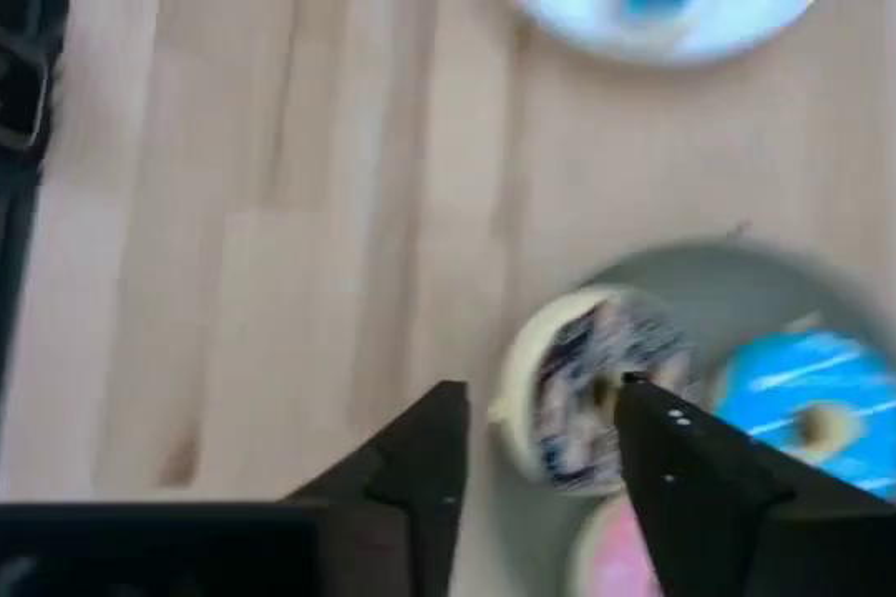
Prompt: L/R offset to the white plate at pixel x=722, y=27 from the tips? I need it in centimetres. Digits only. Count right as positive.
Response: 9.5

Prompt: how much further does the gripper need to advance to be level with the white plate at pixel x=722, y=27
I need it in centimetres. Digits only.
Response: 17.5

